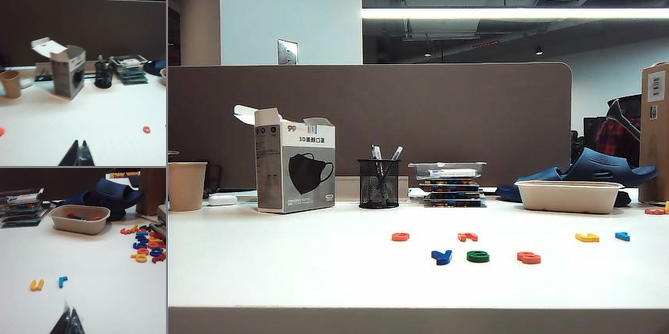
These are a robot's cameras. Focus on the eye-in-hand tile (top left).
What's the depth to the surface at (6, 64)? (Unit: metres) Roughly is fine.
0.84 metres
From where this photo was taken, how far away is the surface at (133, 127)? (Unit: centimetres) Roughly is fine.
51 centimetres
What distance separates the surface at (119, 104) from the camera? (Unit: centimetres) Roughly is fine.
61 centimetres
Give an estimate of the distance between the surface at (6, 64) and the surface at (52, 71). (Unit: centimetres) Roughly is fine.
37 centimetres
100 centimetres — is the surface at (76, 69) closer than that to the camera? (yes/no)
Yes
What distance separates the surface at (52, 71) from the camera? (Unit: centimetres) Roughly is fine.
61 centimetres
